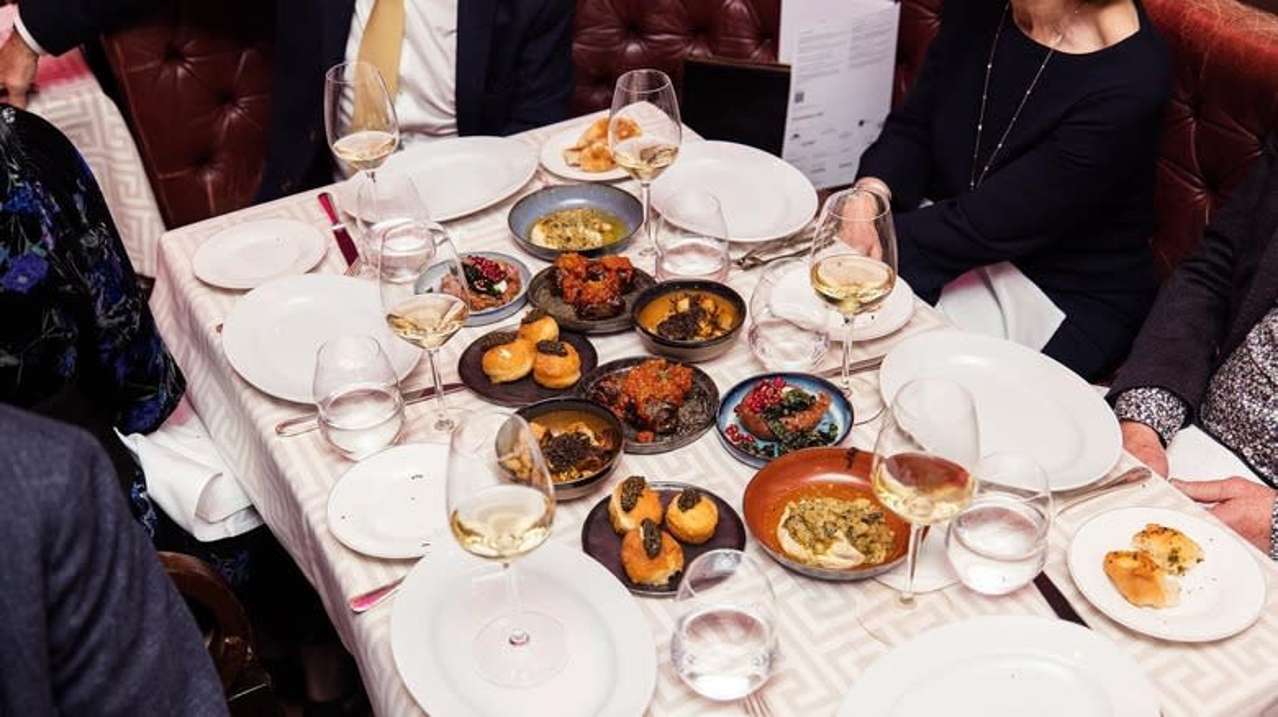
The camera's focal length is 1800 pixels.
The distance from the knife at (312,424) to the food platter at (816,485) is 0.53 m.
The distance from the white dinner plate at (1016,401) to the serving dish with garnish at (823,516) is 0.30 m.
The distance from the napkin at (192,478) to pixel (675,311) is 0.59 m.
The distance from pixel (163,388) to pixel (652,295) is 0.59 m.
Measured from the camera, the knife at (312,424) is 1.87 m away.
